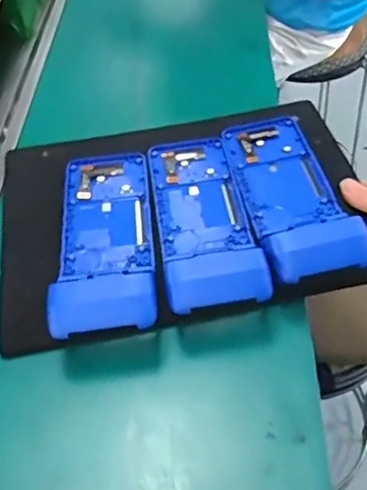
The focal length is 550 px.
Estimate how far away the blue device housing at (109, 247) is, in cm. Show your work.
Edge pixels: (92, 158), (104, 331)
Physical span ≈ 15.4 cm
Span in the image = sqrt((104 - 92)^2 + (331 - 158)^2) = 173 px
Distance from the camera = focal length * physical span / span in the image = 550 * 15.4 / 173 = 49.0 cm
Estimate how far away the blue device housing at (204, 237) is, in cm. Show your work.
Edge pixels: (192, 140), (220, 306)
Physical span ≈ 15.4 cm
Span in the image = sqrt((220 - 192)^2 + (306 - 140)^2) = 168 px
Distance from the camera = focal length * physical span / span in the image = 550 * 15.4 / 168 = 50.4 cm
